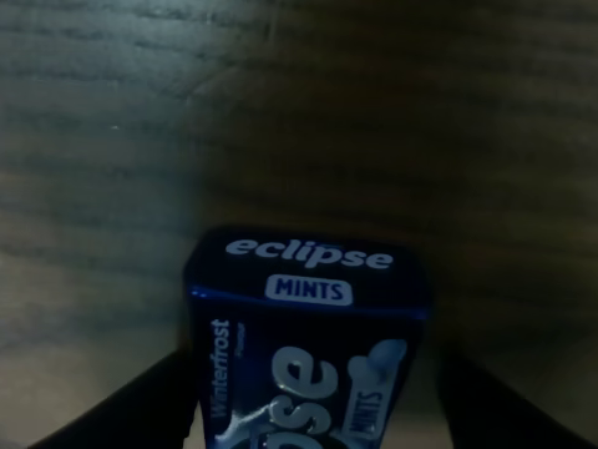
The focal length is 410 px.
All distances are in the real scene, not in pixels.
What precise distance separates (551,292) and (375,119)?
51mm

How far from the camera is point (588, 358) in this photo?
8.6cm

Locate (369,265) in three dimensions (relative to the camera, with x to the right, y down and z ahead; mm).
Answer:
(13, 7, 72)

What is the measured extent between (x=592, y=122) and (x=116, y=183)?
0.09 metres

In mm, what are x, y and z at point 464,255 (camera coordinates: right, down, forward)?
(32, 6, 78)

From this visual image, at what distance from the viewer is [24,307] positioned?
0.297 ft

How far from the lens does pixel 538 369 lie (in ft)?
0.29

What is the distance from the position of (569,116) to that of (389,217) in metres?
0.04

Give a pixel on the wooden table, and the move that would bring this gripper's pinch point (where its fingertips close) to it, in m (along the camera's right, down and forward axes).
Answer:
(52, 125), offset (-0.049, -0.049, -0.026)

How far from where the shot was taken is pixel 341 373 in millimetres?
67

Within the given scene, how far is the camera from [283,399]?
0.230 feet

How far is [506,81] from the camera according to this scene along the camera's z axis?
65 mm

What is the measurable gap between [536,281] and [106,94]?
8.7cm

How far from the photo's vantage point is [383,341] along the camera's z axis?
0.06m

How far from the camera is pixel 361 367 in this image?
2.61 inches
